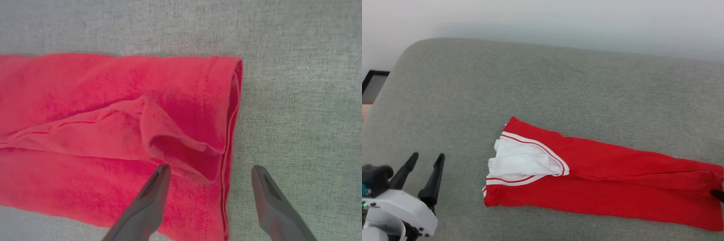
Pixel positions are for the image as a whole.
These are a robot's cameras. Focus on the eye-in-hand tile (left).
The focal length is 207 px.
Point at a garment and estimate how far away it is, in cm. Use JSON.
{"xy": [65, 122], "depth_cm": 13.4}
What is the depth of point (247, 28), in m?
0.12
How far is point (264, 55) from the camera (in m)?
0.12
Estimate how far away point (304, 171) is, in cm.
11.8
